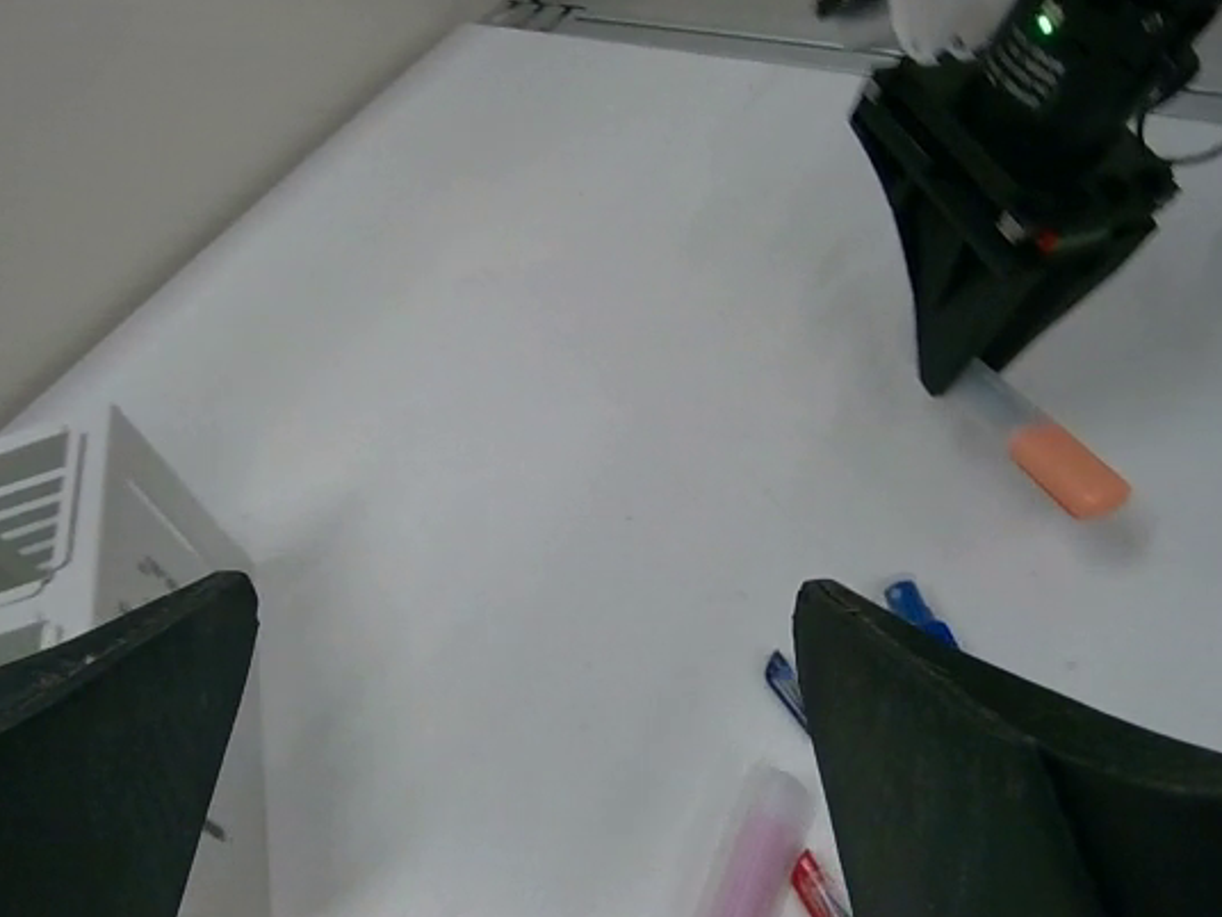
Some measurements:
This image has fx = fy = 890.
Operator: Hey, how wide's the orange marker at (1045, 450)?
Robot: From the image, the width of the orange marker at (1045, 450) is estimated at 0.02 m.
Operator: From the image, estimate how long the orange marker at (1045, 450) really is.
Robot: The object referred to as the orange marker at (1045, 450) is roughly 0.08 m long.
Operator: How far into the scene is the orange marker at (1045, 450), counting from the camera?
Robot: The orange marker at (1045, 450) lies at roughly 0.34 m from the camera.
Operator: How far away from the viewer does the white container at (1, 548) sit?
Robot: The camera is separated from the white container at (1, 548) by 0.39 m.
